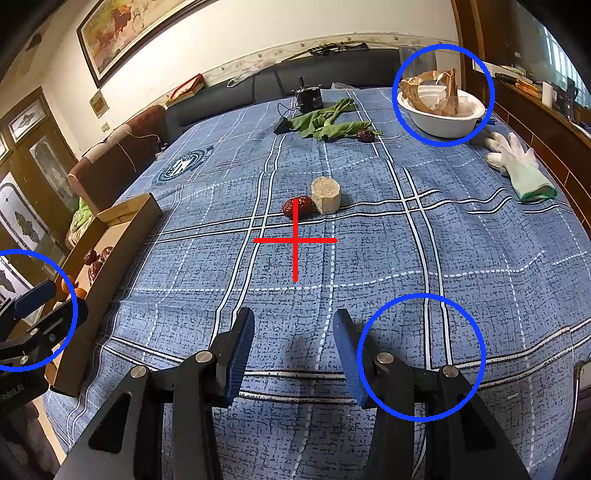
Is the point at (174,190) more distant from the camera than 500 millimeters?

no

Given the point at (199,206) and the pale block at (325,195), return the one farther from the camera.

the point at (199,206)

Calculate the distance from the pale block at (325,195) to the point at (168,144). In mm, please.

1747 millimeters

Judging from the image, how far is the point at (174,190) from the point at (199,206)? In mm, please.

93 millimeters

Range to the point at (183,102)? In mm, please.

1215 millimeters

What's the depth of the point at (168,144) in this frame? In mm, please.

1406 millimeters

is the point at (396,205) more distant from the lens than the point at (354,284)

yes

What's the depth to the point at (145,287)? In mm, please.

211 millimeters

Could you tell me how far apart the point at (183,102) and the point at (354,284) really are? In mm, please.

1744 millimeters

